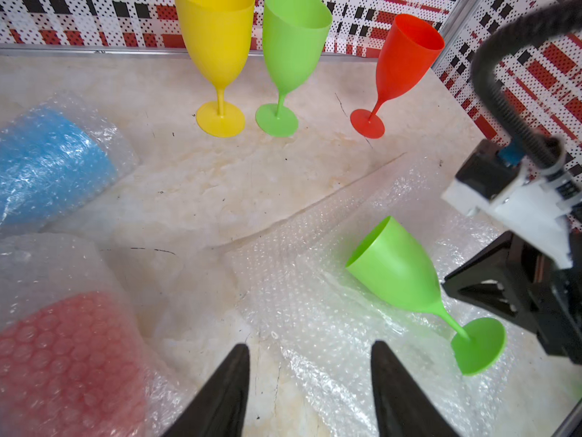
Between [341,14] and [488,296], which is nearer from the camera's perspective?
[488,296]

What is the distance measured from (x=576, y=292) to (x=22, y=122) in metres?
0.47

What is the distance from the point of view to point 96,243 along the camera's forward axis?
0.29 m

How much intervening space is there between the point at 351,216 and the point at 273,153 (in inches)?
6.18

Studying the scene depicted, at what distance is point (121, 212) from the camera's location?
0.31 metres

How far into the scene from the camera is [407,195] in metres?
0.42

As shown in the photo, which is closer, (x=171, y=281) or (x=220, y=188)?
(x=171, y=281)

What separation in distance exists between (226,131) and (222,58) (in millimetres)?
118

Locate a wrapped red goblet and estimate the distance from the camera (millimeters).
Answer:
(58,359), 171 millimeters

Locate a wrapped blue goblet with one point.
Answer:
(31, 166)

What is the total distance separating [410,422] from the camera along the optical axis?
0.06 m

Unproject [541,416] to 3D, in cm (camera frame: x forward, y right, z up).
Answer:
(29.8, 32.7, -24.2)

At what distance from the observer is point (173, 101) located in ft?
1.32

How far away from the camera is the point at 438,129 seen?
21.04 inches

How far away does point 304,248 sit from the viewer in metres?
0.33

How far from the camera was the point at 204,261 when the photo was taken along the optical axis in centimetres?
30.3

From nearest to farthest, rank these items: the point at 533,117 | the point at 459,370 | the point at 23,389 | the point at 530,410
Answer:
the point at 23,389 < the point at 459,370 < the point at 530,410 < the point at 533,117

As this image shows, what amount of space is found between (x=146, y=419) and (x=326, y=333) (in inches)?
6.94

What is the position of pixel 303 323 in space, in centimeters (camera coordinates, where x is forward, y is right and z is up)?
(28.7, 1.5, -11.5)
